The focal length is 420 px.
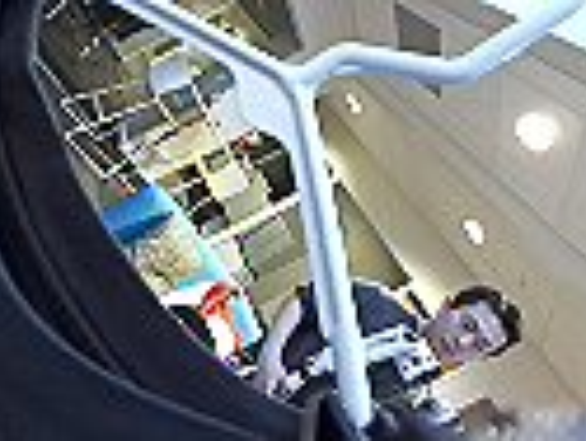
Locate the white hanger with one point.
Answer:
(311, 236)

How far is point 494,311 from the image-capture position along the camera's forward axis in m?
1.148

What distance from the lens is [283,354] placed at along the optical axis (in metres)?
1.160

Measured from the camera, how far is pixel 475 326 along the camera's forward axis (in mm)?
1135

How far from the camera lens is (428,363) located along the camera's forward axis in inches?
39.52

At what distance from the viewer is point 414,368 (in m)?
0.994
